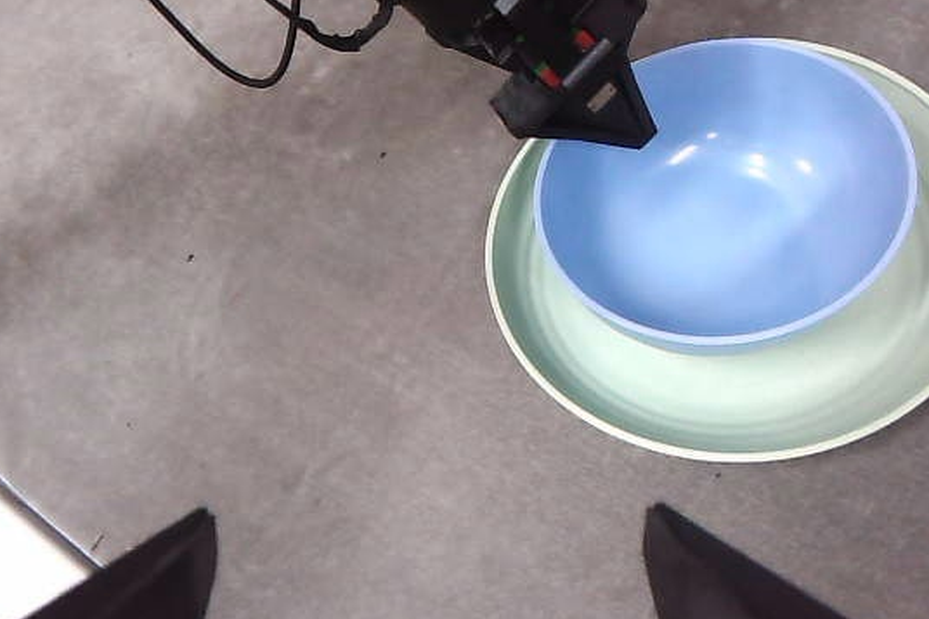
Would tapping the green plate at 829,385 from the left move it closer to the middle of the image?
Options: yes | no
no
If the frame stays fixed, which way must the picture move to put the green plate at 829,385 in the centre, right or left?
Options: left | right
left
